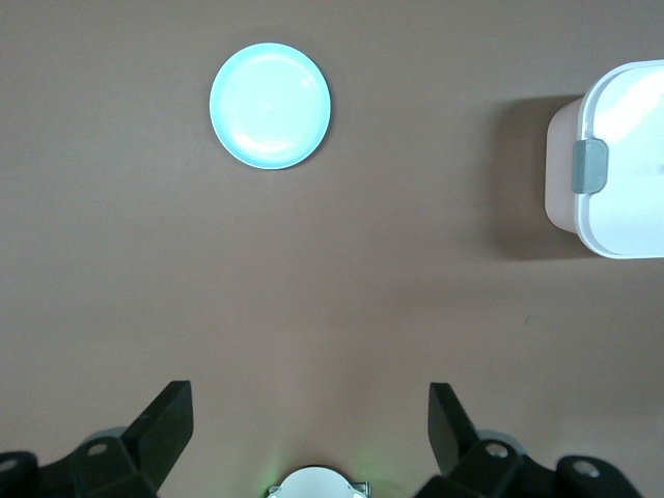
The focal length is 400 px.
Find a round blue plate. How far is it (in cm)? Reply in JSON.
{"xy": [271, 92], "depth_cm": 61.8}
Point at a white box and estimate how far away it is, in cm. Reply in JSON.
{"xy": [623, 156], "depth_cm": 48.9}
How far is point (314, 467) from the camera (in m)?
0.733
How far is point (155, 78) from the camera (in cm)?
62.2
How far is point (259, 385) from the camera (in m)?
0.710
